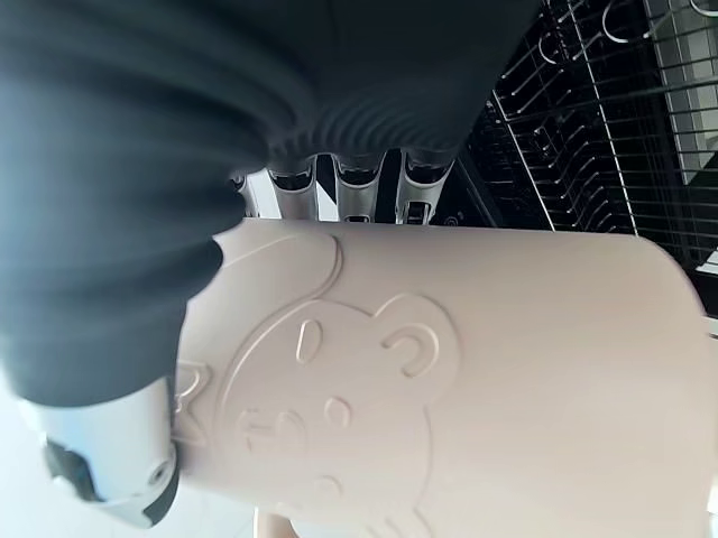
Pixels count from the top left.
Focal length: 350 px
What is the distance between the camera and the spot at (205, 307)?
=> 9.8 centimetres.
how far past the spot at (480, 26) is the spot at (242, 251), depth-wise
=> 4.2 centimetres.
How far is the spot at (480, 26) to the spot at (136, 293)?
=> 7.5 centimetres.
